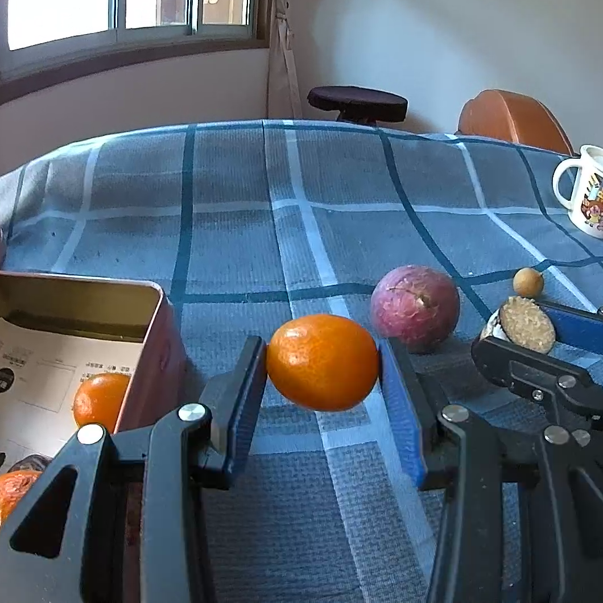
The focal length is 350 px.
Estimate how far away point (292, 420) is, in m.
0.156
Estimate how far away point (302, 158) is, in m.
0.337
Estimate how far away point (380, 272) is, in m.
0.254
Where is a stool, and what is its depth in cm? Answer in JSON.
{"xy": [362, 106], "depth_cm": 190.0}
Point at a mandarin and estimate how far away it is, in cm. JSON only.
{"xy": [321, 360], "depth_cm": 10.7}
